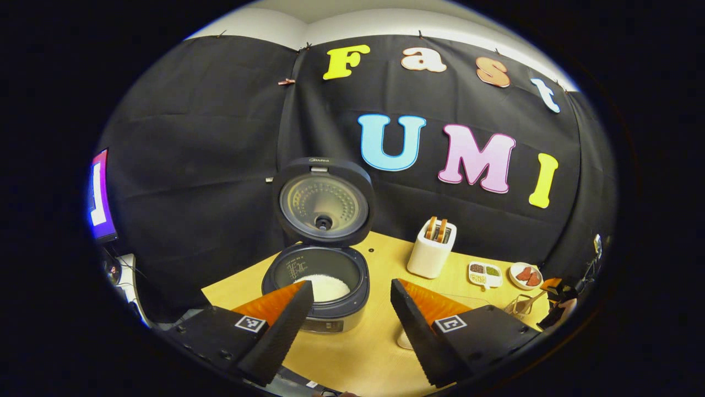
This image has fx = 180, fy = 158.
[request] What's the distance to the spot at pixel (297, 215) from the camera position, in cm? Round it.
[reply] 42 centimeters.
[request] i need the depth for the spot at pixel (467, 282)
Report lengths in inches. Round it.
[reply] 18 inches.
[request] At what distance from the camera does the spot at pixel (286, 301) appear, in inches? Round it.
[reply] 4 inches.
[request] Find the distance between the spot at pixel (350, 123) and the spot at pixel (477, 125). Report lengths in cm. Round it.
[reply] 62 centimeters.
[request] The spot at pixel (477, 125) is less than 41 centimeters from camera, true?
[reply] No.
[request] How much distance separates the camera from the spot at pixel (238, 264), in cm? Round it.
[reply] 83 centimeters.
